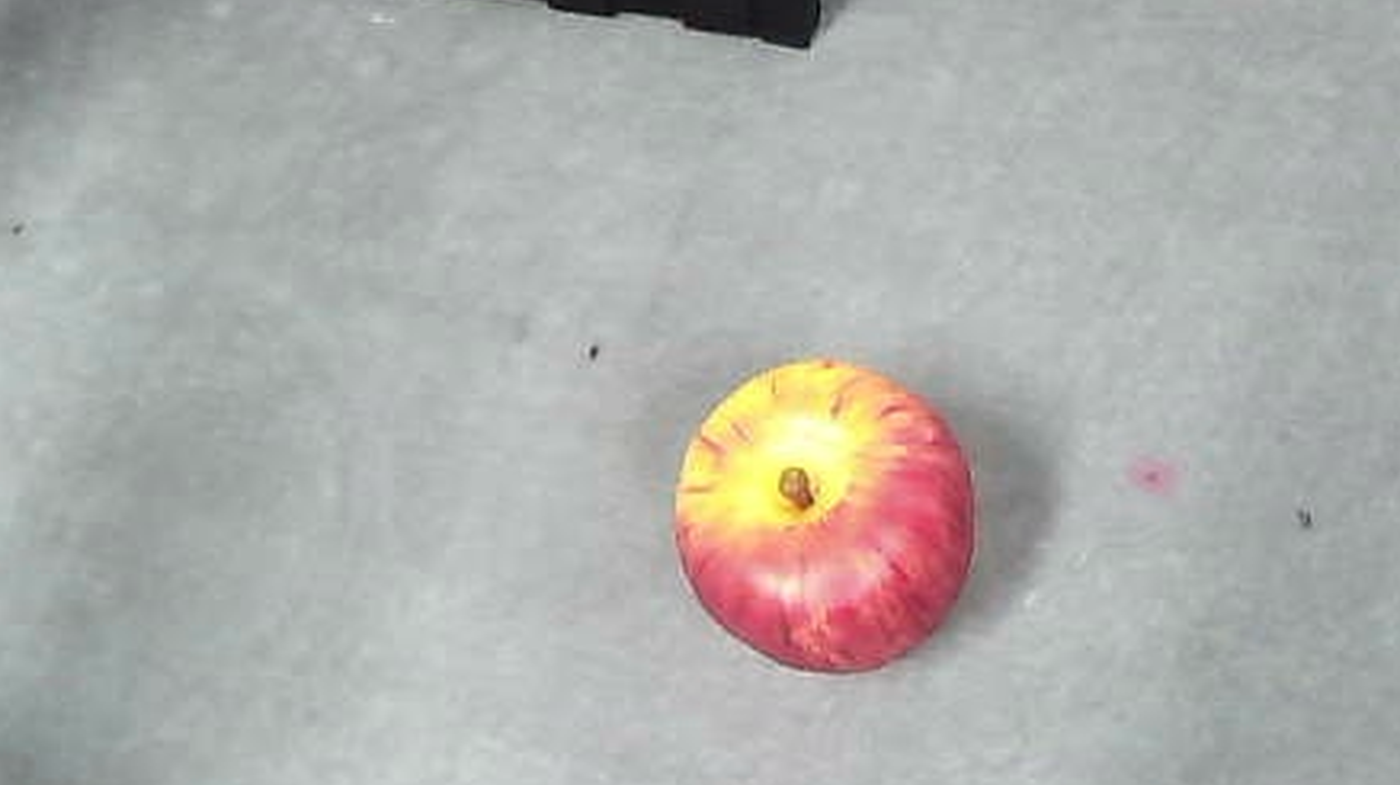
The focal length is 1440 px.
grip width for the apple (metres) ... 0.07
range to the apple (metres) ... 0.33
